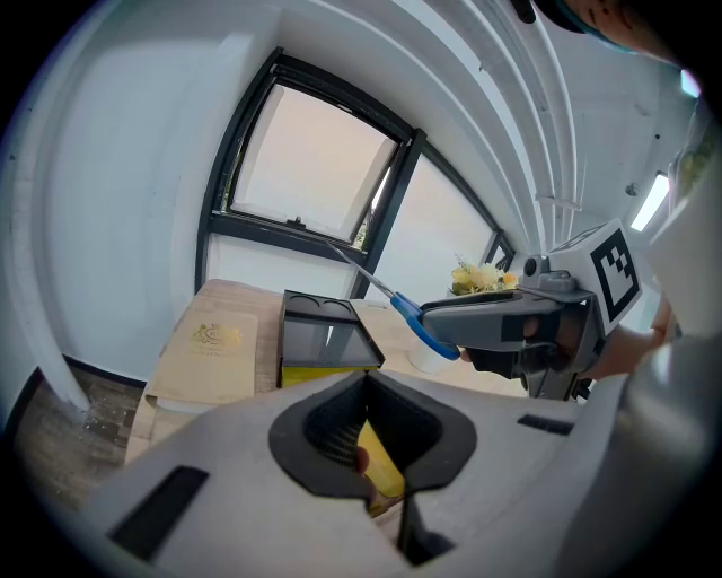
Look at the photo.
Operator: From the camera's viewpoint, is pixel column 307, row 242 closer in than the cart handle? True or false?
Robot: Cart handle not found
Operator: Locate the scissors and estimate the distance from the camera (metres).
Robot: column 398, row 303, 0.143 meters
